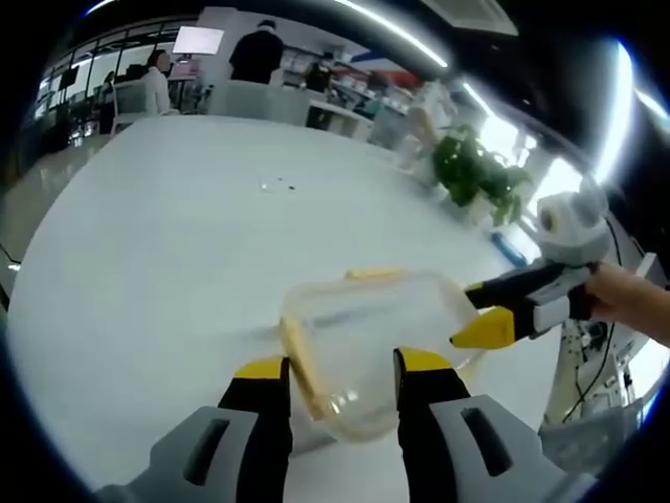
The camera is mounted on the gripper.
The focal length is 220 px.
Q1. Hey, which is nearer the camera, the spot at (381, 105) or the green plant @ (476, 173)?
A1. the green plant @ (476, 173)

Q2. Depth estimate for the spot at (277, 68), please. (Unit: m)
A2. about 1.551m

Q3. Please report the distance between the lens and the white table @ (178, 262). (Unit: m)
A3. about 0.188m

Q4. Is the spot at (241, 214) in front of the spot at (462, 169), as seen from the camera?
A4. yes

Q5. the spot at (345, 175) vs the spot at (264, 236), which is further away
A5. the spot at (345, 175)

Q6. Between the spot at (277, 68) and the white table @ (178, 262), what's the distance in m?
A6. about 2.292m

